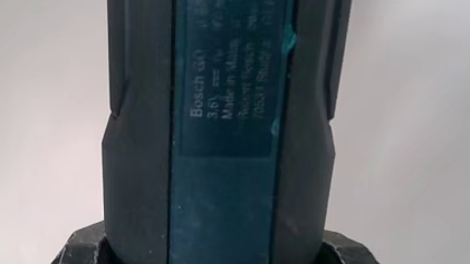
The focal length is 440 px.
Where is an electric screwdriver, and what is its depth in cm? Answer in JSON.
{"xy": [228, 9], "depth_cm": 5.7}
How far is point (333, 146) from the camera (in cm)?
6.8
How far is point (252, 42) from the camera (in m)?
0.058
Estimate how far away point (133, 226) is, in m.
0.069
